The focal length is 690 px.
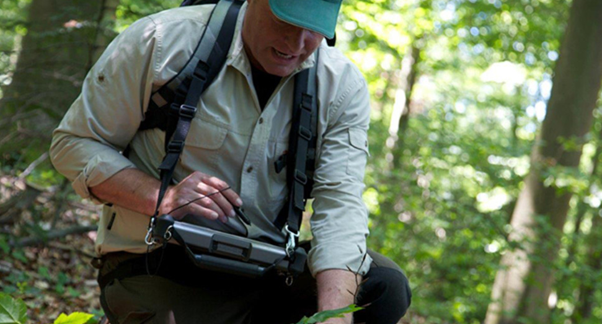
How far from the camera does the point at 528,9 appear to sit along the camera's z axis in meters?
11.7

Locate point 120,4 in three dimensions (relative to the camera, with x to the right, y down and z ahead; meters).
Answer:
(-1.20, -1.05, 4.58)

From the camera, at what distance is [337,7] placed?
2.60 m

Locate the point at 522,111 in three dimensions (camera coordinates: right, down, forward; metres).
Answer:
(4.07, -0.93, 12.60)

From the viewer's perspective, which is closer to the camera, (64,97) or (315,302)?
(315,302)

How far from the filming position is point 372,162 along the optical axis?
30.8ft

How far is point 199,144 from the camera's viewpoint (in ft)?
8.67

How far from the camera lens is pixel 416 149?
10.2 metres

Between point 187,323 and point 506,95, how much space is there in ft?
57.8

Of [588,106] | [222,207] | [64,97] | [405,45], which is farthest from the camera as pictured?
[405,45]

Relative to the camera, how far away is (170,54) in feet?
8.43

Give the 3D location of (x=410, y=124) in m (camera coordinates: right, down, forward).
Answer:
(2.61, -0.90, 16.43)

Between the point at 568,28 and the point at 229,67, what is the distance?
21.5 feet

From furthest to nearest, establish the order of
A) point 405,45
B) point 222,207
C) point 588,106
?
point 405,45
point 588,106
point 222,207

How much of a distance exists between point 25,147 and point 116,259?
7.75ft

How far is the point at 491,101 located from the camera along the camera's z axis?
15.2m

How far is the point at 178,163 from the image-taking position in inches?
106

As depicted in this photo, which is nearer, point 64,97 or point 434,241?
point 64,97

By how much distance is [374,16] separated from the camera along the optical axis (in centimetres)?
1094

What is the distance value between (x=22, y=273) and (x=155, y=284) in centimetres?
176

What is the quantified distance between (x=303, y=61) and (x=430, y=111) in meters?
9.71

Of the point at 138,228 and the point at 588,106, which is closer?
the point at 138,228

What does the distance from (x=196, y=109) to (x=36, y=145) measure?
2702 millimetres
